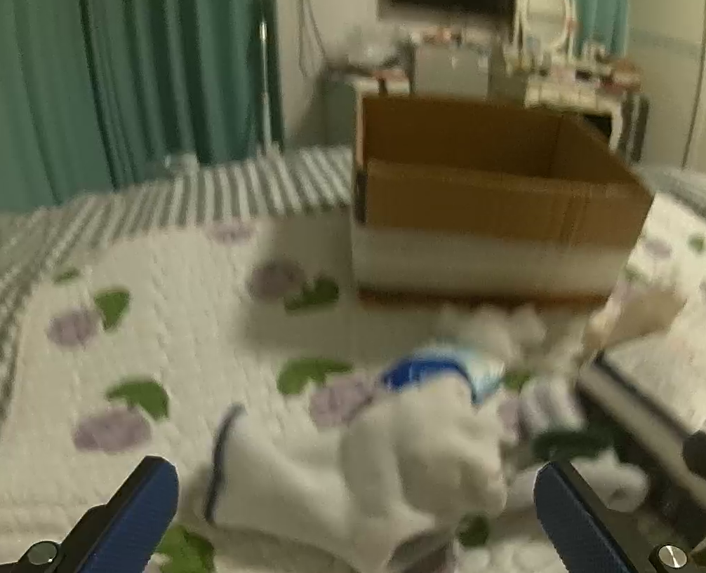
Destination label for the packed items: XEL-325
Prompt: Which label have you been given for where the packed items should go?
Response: The packed items should go to XEL-325.

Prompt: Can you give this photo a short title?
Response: Open box and laundry on a bed

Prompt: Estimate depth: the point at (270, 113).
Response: ~200.9 centimetres

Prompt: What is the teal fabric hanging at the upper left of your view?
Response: It is a curtain.

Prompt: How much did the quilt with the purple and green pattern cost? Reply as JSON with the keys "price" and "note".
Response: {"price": null, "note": "I can't tell the price of the quilt from a photo."}

